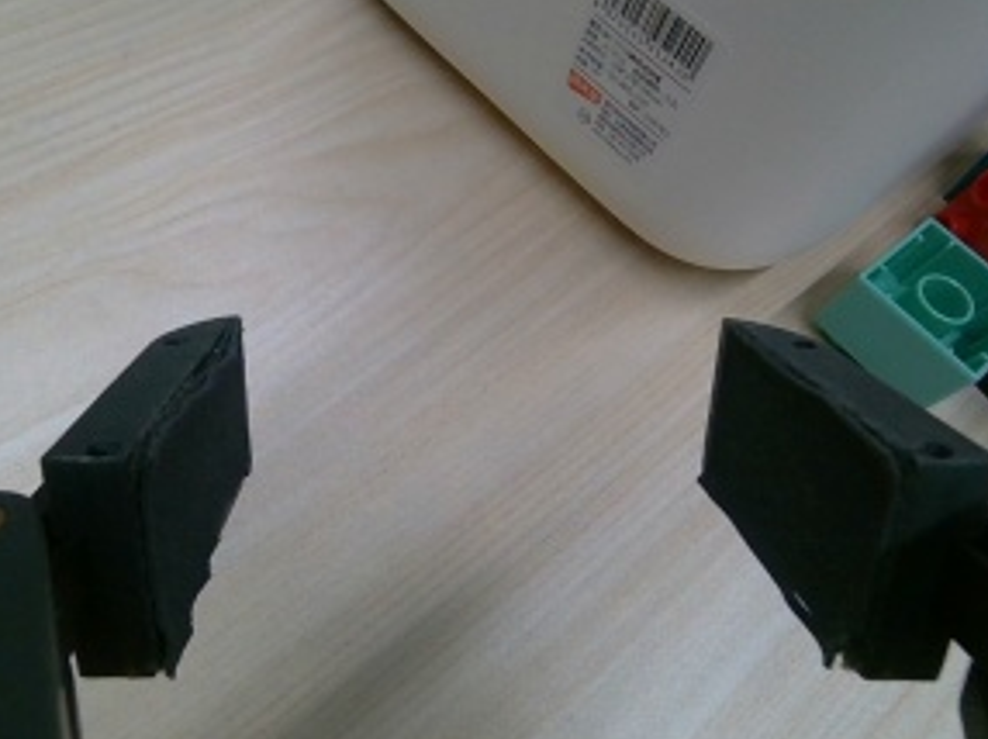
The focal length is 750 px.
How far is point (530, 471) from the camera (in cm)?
15.8
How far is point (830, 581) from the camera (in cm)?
7.6
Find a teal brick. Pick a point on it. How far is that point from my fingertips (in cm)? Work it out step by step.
Where the fingertips would meet: pixel (481, 385), depth: about 11.4 cm
Teal brick: pixel (927, 315), depth: about 16.6 cm
Forward = object depth - fingertip depth = 16.6 - 11.4 = 5.2 cm
Right of the fingertips: about 10.4 cm
Down from the fingertips: about -1.2 cm
Distance = sqrt(forward^2 + right^2 + down^2) = sqrt(5.2^2 + 10.4^2 + (-1.2)^2) = 11.7 cm
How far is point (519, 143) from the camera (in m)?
0.20
